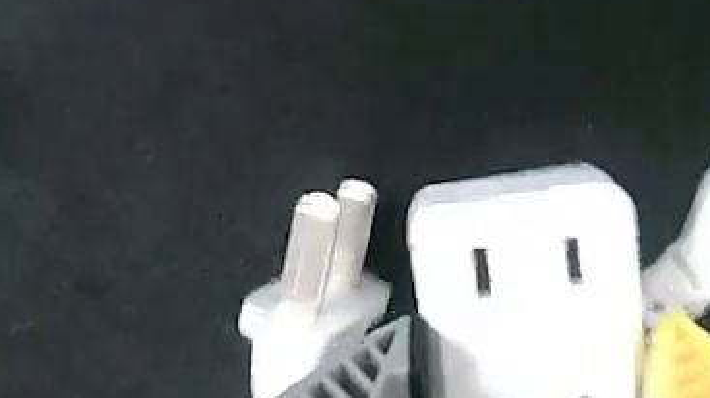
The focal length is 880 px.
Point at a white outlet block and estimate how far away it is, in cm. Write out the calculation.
Location: (527, 269)
Opposite edges: (431, 382), (640, 355)
Span in the image = √((640 - 431)² + (382 - 355)²) = 211 px
Actual span ≈ 2.7 cm
Distance from the camera = focal length · actual span / span in the image = 880 · 2.7 / 211 = 11.3 cm
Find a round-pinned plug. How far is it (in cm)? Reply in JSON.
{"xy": [310, 279], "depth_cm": 12.2}
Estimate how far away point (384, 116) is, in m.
0.14
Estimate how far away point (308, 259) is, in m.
0.12
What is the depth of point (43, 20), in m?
0.14
